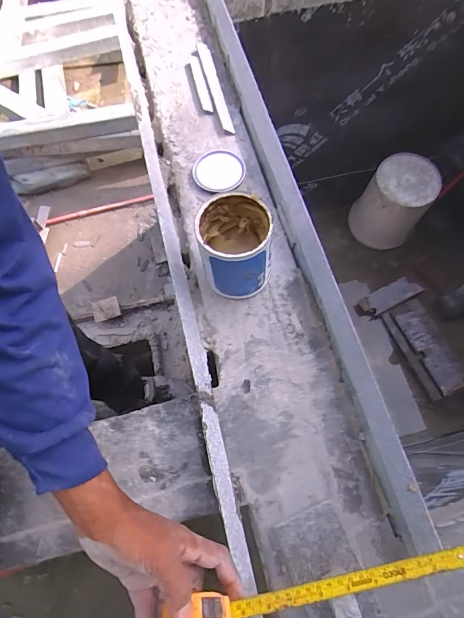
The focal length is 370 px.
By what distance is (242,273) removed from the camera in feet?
1.58

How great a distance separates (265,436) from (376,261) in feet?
5.36

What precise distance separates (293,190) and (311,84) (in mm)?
863

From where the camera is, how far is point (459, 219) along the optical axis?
190.4cm

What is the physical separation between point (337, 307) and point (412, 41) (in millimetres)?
1273

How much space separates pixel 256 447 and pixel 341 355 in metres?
0.17

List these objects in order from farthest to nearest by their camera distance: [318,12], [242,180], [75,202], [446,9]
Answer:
1. [75,202]
2. [446,9]
3. [318,12]
4. [242,180]

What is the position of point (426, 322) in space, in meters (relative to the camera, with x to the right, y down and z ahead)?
(0.885, 0.061, 1.697)

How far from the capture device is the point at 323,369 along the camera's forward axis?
522 mm

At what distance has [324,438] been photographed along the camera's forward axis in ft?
1.61

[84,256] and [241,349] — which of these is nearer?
[241,349]

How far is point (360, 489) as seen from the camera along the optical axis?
18.47 inches

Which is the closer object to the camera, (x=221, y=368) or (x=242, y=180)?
(x=221, y=368)

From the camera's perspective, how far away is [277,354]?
21.01 inches

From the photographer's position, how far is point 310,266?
556 mm

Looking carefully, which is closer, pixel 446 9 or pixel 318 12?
pixel 318 12

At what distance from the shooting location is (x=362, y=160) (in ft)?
5.64

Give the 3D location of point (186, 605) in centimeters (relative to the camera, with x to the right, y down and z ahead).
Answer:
(-3.9, 25.2, 31.7)

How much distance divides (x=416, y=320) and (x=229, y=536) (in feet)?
5.09

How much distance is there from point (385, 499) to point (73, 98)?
2.63 m

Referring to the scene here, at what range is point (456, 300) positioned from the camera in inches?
66.54

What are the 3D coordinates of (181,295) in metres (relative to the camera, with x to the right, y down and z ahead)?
(-0.072, -0.020, 0.528)

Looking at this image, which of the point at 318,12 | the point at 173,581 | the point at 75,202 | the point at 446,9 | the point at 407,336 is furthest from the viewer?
the point at 75,202
